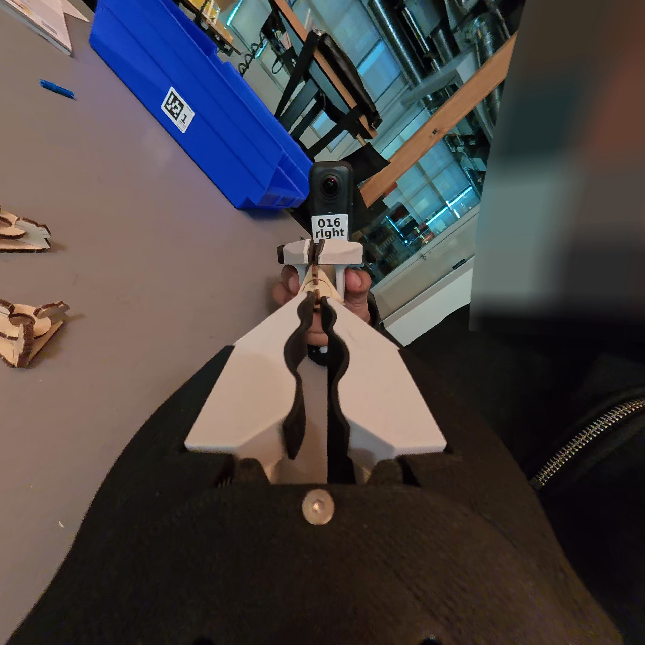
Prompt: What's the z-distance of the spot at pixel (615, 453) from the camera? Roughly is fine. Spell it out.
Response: Fifteen centimetres.

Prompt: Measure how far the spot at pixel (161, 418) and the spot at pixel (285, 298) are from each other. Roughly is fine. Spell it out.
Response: Twenty centimetres.

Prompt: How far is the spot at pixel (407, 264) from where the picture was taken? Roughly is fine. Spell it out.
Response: Three hundred ninety-three centimetres.

